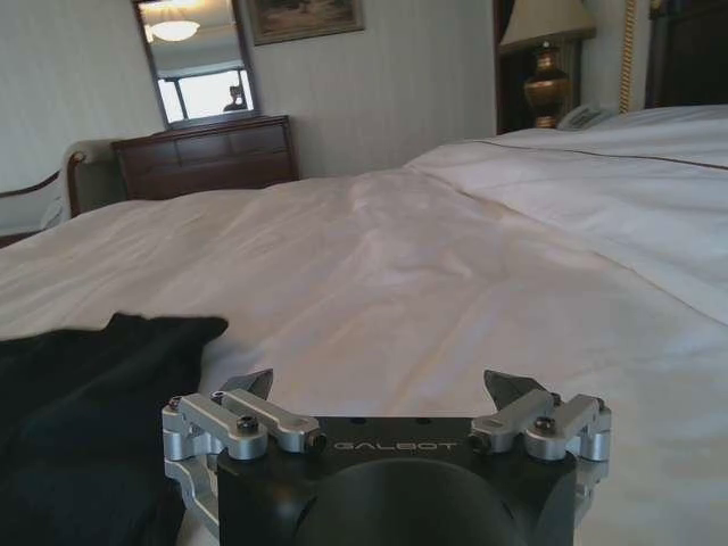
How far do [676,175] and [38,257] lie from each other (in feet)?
3.70

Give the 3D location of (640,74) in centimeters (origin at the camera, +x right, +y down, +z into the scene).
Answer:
(118.5, -85.1, 185.6)

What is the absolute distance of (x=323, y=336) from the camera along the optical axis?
430mm

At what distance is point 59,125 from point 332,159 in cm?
203.0

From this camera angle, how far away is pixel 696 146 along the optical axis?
0.57 m

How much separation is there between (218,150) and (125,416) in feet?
9.51

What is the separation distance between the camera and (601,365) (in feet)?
1.03

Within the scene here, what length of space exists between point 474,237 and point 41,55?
374.4 centimetres

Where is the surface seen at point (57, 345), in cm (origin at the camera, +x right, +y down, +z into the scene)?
(-30.9, 7.0, 45.2)

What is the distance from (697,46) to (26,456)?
2.09 metres

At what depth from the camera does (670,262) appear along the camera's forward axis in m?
0.39

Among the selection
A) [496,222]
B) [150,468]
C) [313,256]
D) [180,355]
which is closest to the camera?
[150,468]

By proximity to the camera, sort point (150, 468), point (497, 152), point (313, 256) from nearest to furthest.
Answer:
point (150, 468) → point (313, 256) → point (497, 152)

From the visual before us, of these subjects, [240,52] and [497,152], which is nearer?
[497,152]

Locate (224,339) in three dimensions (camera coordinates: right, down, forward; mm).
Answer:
(-135, 63, 448)

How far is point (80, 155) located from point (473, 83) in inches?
109.01

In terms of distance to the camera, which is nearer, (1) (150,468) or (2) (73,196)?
(1) (150,468)

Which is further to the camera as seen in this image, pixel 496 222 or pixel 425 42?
pixel 425 42

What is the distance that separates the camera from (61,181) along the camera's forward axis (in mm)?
2709

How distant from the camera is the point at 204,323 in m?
0.42

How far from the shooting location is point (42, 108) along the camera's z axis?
10.550 feet

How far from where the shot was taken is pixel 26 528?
0.777ft

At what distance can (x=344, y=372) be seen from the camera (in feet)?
1.20
